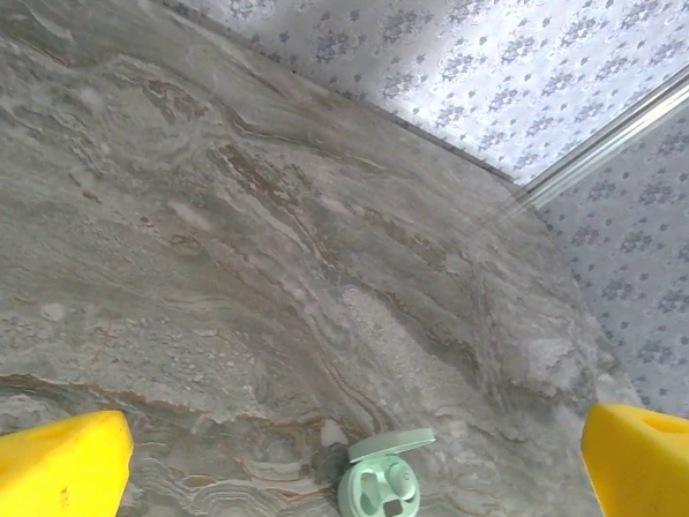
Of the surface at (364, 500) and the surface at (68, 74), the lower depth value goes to the surface at (364, 500).
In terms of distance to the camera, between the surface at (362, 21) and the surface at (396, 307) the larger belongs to the surface at (362, 21).
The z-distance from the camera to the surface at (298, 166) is 437 millimetres.
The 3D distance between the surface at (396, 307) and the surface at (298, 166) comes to 163 millimetres.
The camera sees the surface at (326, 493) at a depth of 272 millimetres.
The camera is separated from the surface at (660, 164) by 759 millimetres.
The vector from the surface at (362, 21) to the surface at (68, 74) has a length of 345 millimetres.
